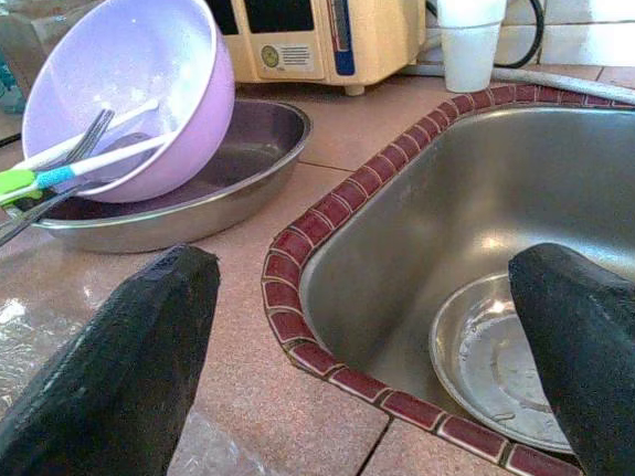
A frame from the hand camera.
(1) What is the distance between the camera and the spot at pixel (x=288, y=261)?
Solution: ~8.6 inches
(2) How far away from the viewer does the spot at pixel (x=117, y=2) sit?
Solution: ~11.6 inches
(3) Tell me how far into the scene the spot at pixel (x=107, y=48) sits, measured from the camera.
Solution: ~12.0 inches
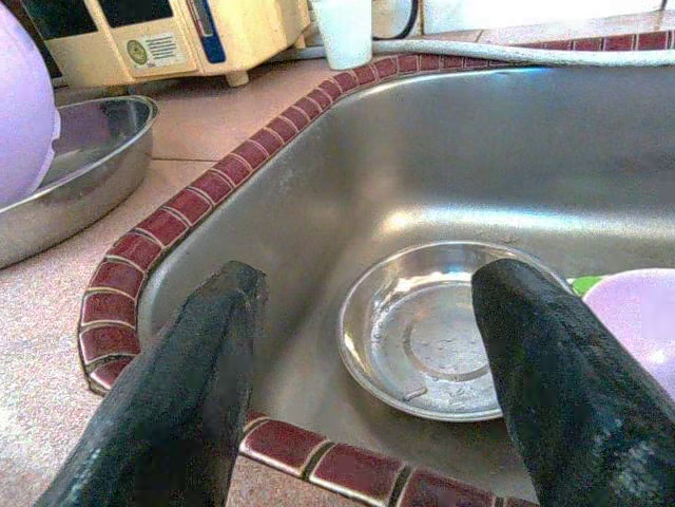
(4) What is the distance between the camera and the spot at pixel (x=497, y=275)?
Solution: ~3.7 inches
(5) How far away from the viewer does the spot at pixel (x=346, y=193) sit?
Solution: ~13.7 inches
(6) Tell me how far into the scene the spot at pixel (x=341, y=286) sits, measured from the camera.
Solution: ~13.7 inches
